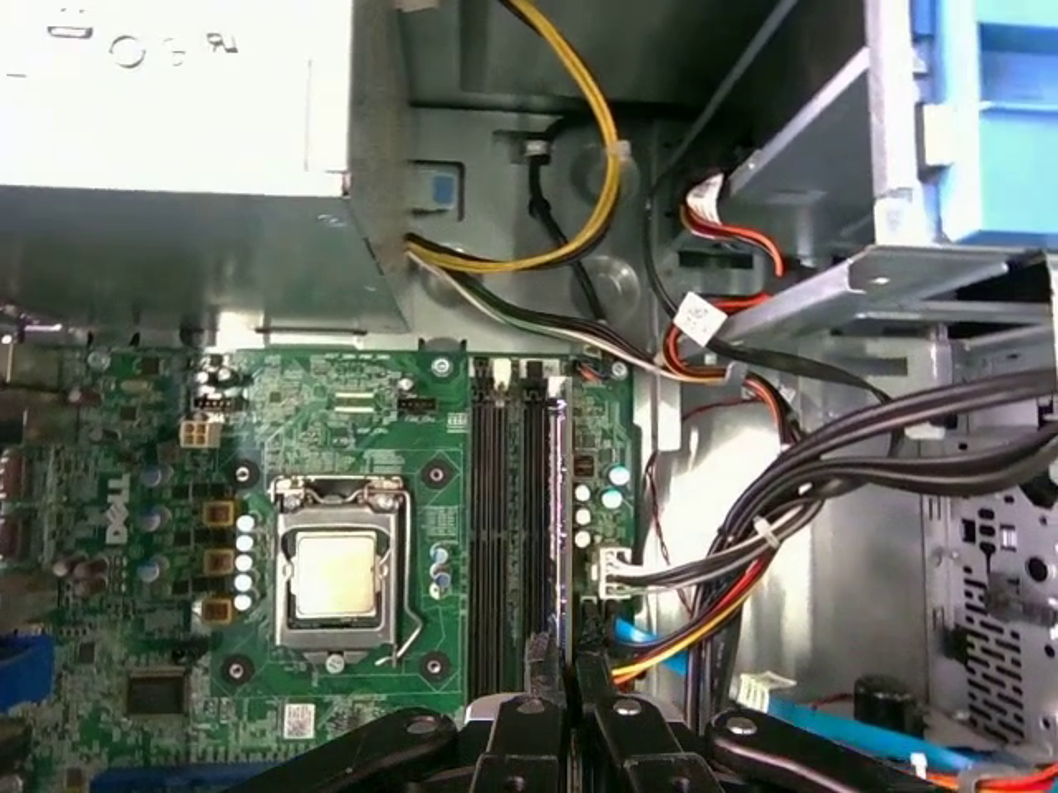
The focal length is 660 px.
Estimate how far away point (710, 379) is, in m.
0.251
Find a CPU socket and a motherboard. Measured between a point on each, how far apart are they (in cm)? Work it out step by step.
CPU socket: at (343, 527), depth ≈ 25.3 cm
Motherboard: at (281, 546), depth ≈ 24.8 cm
Gap across the image ≈ 2.3 cm
Depth gap = 25.3 − 24.8 = 0.5 cm
Straight-line distance = √(gap across the image² + depth gap²) = √(2.3² + 0.5²) = 2.4 cm
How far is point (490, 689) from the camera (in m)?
0.254
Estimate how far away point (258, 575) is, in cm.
25.1
